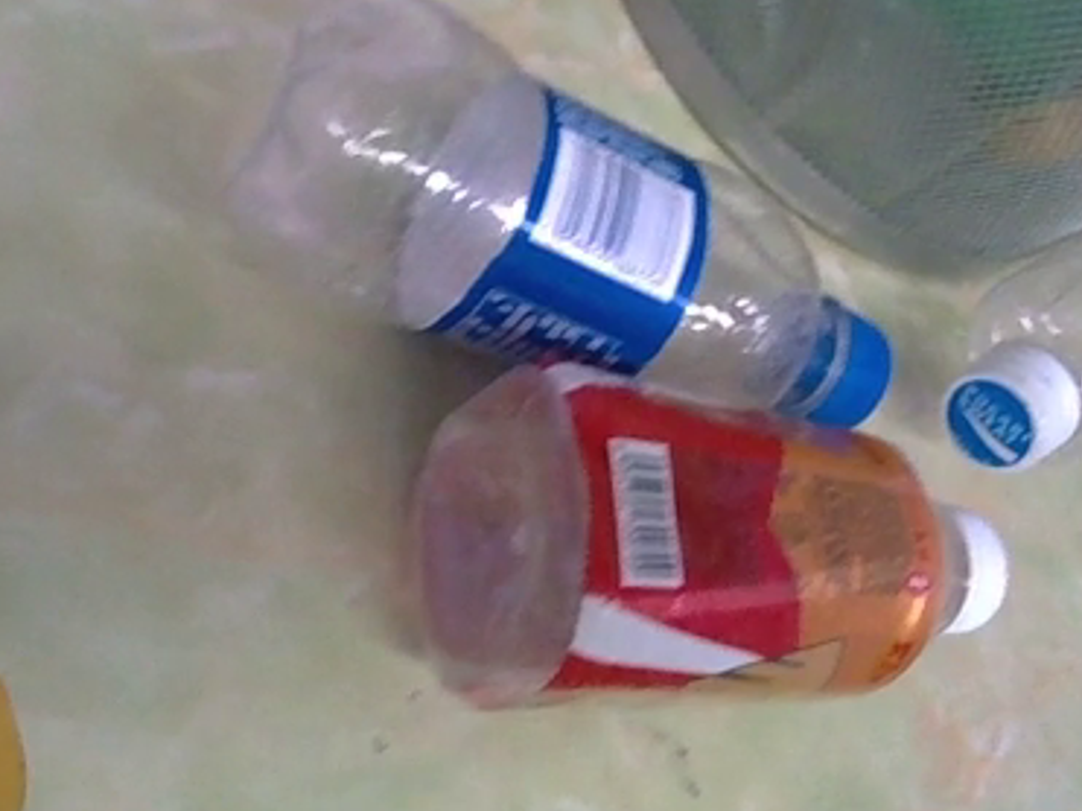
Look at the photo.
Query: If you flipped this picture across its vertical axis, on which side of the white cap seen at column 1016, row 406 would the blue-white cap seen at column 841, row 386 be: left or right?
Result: right
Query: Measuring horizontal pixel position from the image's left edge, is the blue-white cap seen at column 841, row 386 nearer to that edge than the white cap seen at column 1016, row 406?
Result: yes
